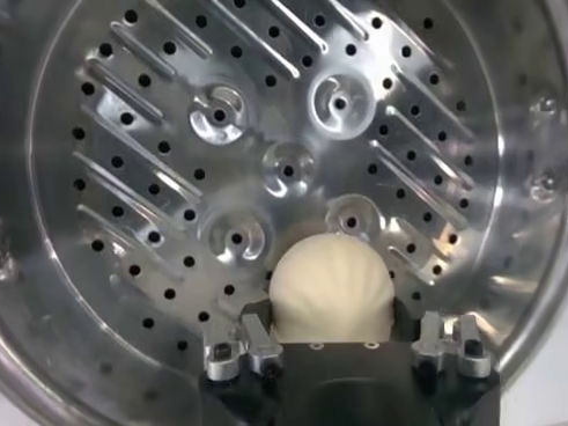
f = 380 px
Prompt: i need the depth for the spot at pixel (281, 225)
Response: 23.5 centimeters

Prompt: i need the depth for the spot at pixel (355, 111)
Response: 23.1 centimeters

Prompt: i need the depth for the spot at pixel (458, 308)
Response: 24.0 centimeters

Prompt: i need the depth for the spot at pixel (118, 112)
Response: 22.0 centimeters

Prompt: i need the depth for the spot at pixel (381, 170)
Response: 23.6 centimeters

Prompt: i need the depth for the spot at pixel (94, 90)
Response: 21.7 centimeters

